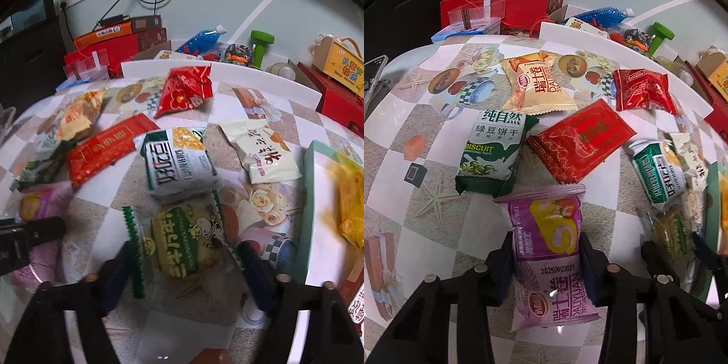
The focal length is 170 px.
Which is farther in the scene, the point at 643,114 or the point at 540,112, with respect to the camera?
the point at 643,114

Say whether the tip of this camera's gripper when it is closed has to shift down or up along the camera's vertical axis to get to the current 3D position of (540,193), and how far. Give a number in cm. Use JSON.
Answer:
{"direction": "up", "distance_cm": 3.5}

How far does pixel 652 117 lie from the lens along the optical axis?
199mm

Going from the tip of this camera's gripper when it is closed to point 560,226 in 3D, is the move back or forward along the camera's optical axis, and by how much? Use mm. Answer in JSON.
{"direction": "back", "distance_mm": 33}

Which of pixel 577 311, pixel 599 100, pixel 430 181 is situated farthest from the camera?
pixel 599 100

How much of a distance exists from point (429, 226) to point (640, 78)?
268mm

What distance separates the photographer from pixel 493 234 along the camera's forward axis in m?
0.12

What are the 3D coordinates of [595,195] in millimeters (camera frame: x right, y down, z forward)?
(44, 11, 147)

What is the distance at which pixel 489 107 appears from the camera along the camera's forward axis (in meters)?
0.16

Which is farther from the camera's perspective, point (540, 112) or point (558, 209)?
point (540, 112)

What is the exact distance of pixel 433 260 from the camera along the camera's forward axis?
108 mm

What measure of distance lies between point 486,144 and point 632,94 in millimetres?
173

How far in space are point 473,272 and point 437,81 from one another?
0.23 meters

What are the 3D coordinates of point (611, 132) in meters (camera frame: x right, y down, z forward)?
(0.069, -0.053, 0.167)

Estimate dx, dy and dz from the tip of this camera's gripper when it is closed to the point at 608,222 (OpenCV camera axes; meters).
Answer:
(0.056, -0.008, 0.013)

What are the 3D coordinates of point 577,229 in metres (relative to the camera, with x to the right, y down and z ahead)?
(0.019, 0.028, 0.098)

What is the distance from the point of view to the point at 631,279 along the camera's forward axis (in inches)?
2.54

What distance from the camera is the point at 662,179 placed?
138mm

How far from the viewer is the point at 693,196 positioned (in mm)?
171

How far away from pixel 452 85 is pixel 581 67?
6.77 inches

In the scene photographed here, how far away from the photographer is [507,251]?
0.297 feet

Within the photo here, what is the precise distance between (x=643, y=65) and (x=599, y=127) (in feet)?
0.70

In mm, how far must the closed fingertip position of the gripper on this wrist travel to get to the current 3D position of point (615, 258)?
66

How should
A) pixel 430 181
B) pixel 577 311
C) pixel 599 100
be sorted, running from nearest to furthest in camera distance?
pixel 577 311 < pixel 430 181 < pixel 599 100

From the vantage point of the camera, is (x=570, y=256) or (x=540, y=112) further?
(x=540, y=112)

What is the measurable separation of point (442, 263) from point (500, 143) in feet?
0.35

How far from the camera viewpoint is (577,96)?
185 millimetres
